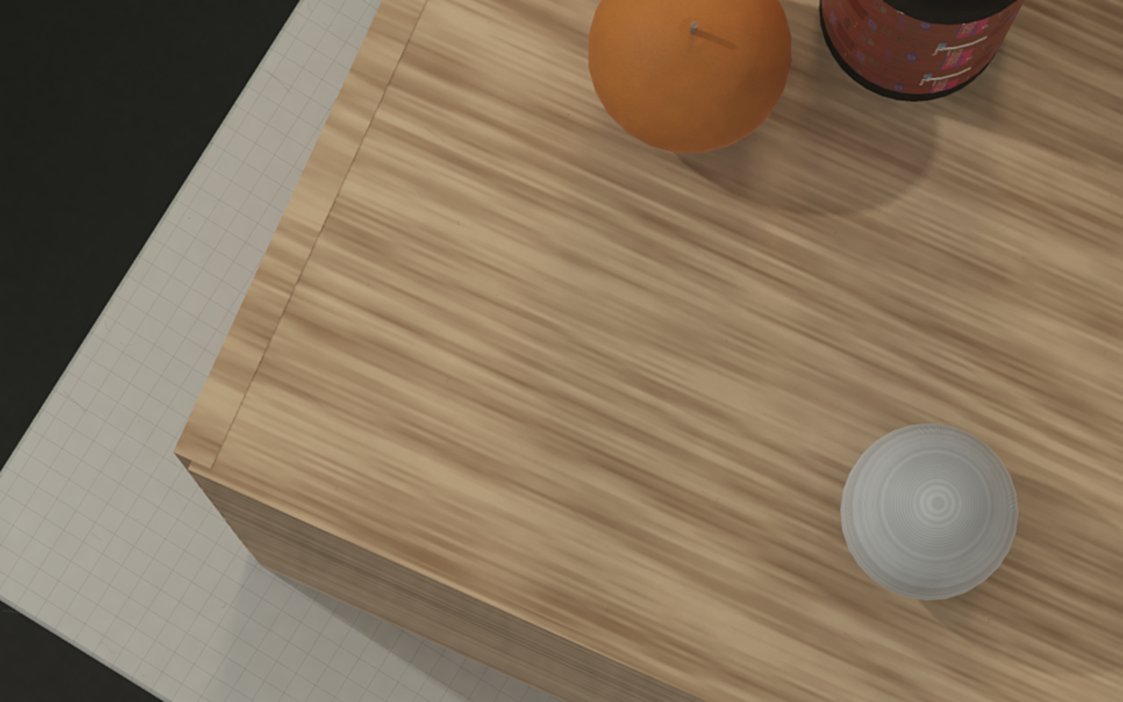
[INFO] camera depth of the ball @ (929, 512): 1.44 m.
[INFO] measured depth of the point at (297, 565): 1.78 m.
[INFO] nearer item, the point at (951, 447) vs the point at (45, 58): The point at (951, 447).
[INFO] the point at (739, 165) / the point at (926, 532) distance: 0.16 m.
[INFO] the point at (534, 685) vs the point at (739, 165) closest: The point at (739, 165).
